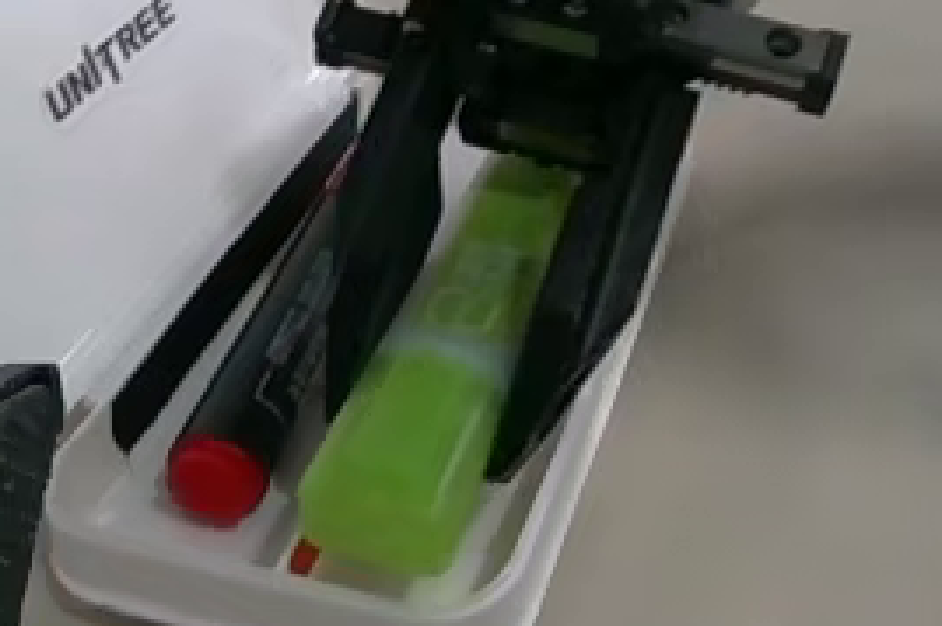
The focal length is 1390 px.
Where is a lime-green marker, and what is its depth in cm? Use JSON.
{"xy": [386, 494], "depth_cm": 21.4}
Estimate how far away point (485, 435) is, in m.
0.225
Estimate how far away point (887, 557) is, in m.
0.229
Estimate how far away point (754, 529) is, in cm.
23.4
